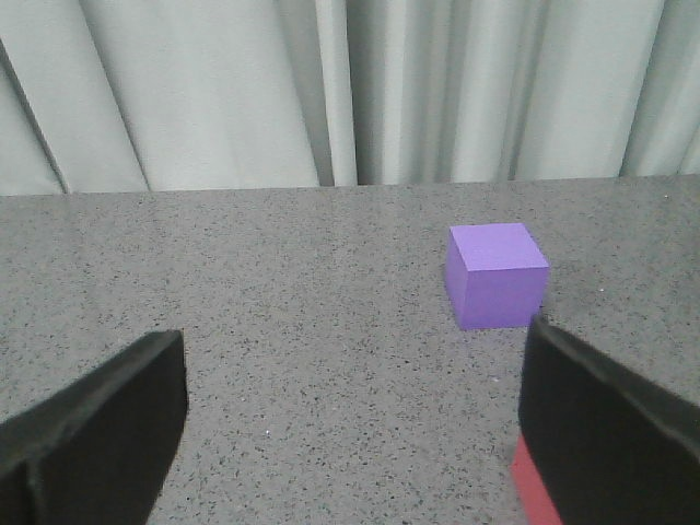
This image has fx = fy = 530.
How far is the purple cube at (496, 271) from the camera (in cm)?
42.5
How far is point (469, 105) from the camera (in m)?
0.589
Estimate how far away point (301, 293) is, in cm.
46.7
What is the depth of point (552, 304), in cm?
44.7
